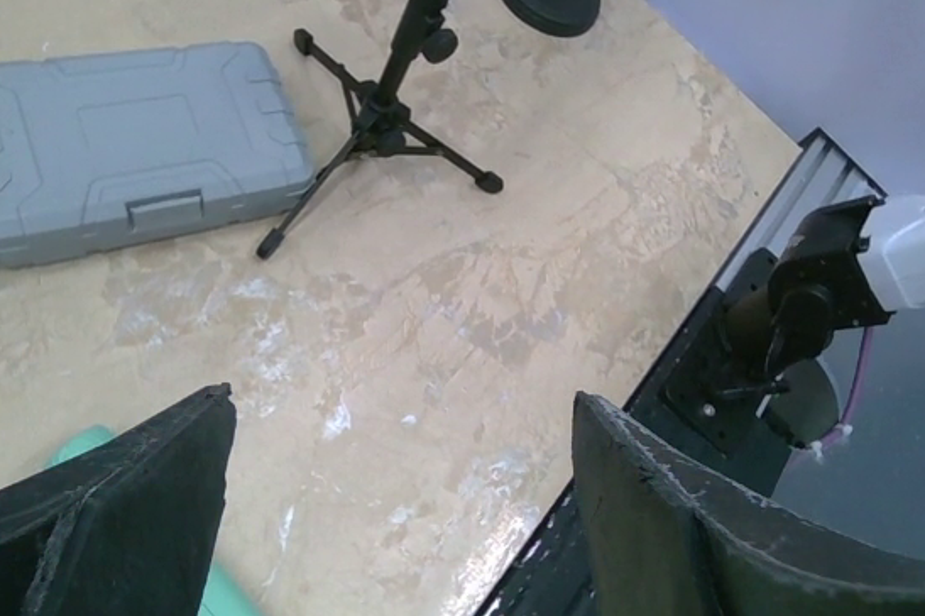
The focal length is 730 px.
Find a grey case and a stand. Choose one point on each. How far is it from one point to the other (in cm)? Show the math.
Grey case: pixel (124, 149), depth ≈ 42.7 cm
Stand: pixel (423, 39), depth ≈ 41.5 cm
Offset in the image plane ≈ 18.7 cm
Depth offset = 42.7 - 41.5 = 1.2 cm
Total distance = sqrt(offset in the image plane^2 + depth offset^2) = sqrt(18.7^2 + 1.2^2) = 18.7 cm
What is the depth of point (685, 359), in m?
0.559
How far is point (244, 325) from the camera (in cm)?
45.9
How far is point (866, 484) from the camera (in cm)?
58.0
